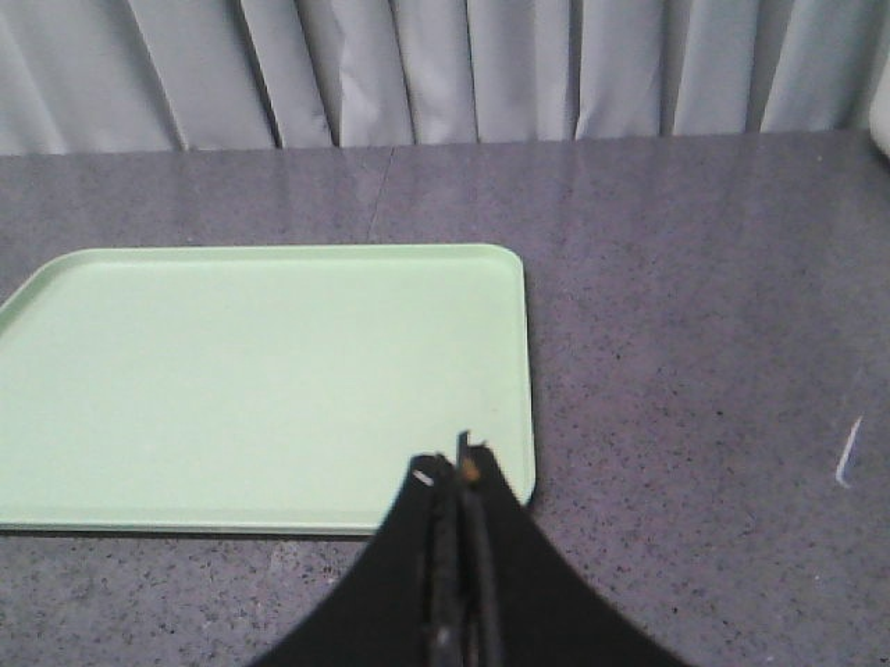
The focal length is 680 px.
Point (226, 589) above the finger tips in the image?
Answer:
No
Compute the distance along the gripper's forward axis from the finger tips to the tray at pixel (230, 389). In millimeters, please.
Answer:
284 millimeters
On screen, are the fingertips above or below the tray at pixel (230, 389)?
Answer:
Below
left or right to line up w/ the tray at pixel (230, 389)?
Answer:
Left
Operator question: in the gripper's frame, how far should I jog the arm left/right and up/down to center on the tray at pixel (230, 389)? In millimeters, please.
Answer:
Left by 136 millimeters / down by 121 millimeters
